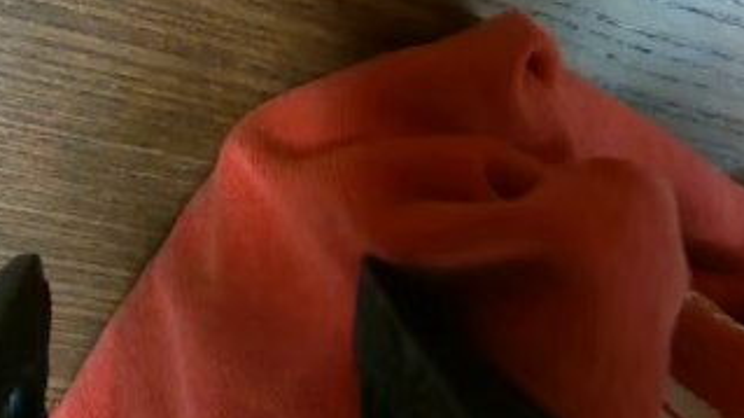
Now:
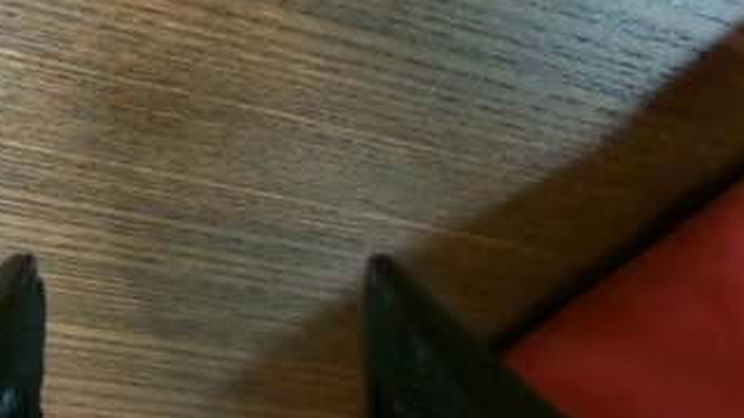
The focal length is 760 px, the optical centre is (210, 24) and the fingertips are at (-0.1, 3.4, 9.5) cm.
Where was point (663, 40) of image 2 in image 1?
[617, 96]
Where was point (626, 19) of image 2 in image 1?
[581, 77]
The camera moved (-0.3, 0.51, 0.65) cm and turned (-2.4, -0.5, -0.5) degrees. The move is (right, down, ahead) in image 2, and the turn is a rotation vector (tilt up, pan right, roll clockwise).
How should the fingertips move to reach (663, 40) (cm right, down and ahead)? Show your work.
Match in image 1: (617, 96)
Lens distortion: small
With the camera's turn undone = (617, 96) rotated by (2.4, 0.5, 0.5) degrees = (624, 68)
Parallax in x = 624 - 663 = -39 px
Pixels from centre = 624 - 210 = 414 px
Depth = (focal length * move right - pixels from centre * move ahead) / parallax = (760 * (-0.3) - 414 * 0.65) / (-39) = (-228 - 269.1) / (-39) = -497.1 / (-39) = 12.7 cm
Right of the camera = (x - centre x) * depth / focal length = (663 - 210) * 12.7 / 760 = 7.6 cm
Down from the camera = (y - centre y) * depth / focal length = (40 - 24) * 12.7 / 760 = 0.3 cm
Offset = (right, down, depth) - fingertips = (7.6, 0.3, 12.7) - (-0.1, 3.4, 9.5) = (7.7, -3.1, 3.2) cm
Between the fingers? no
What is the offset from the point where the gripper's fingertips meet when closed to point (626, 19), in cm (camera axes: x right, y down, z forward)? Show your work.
Match in image 1: (581, 77)
Lens distortion: small
With the camera's turn undone = (581, 77) rotated by (2.4, 0.5, 0.5) degrees = (588, 49)
Parallax in x = 588 - 626 = -38 px
Pixels from centre = 588 - 210 = 378 px
Depth = (focal length * move right - pixels from centre * move ahead) / parallax = (760 * (-0.3) - 378 * 0.65) / (-38) = (-228 - 245.7) / (-38) = -473.7 / (-38) = 12.5 cm
Right of the camera = (x - centre x) * depth / focal length = (626 - 210) * 12.5 / 760 = 6.8 cm
Down from the camera = (y - centre y) * depth / focal length = (19 - 24) * 12.5 / 760 = -0.1 cm
Offset = (right, down, depth) - fingertips = (6.8, -0.1, 12.5) - (-0.1, 3.4, 9.5) = (6.9, -3.5, 3.0) cm
Between the fingers? no
